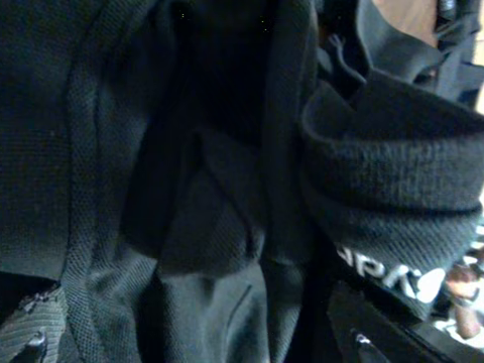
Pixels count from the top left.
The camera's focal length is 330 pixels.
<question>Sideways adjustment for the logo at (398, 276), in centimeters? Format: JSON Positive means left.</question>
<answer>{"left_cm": -4.5}</answer>
